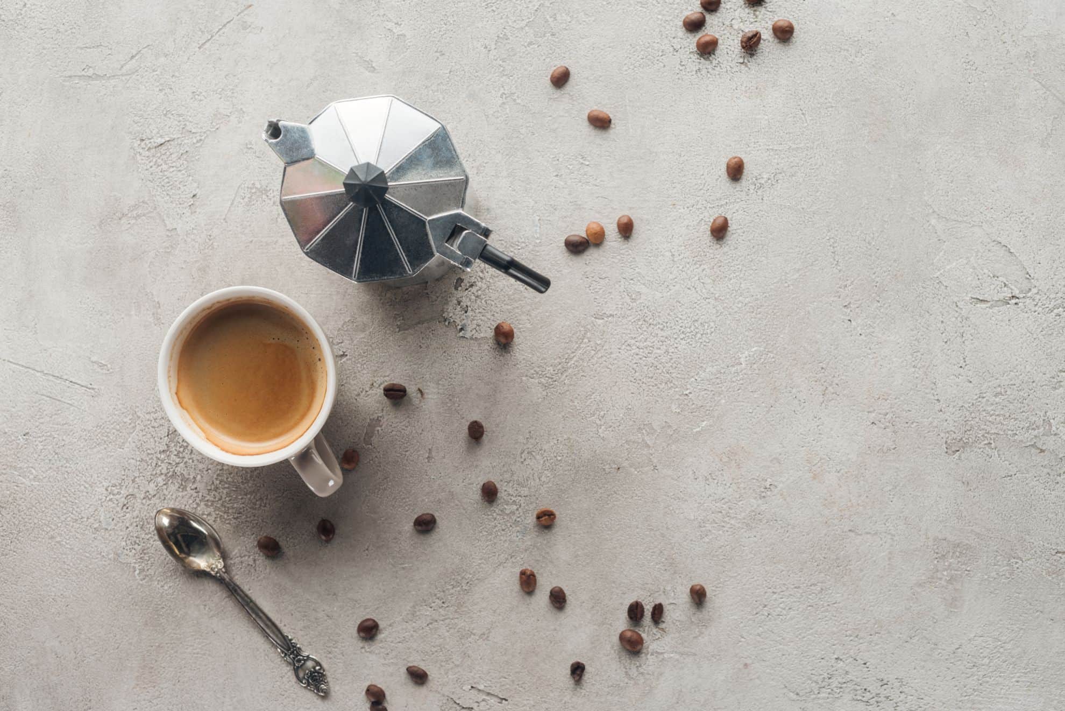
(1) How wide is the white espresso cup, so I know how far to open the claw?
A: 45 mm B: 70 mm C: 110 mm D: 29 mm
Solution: B
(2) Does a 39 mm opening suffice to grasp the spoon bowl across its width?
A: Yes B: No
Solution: A
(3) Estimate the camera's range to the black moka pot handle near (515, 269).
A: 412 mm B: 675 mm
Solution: A
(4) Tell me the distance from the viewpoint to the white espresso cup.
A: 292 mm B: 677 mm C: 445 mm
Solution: C
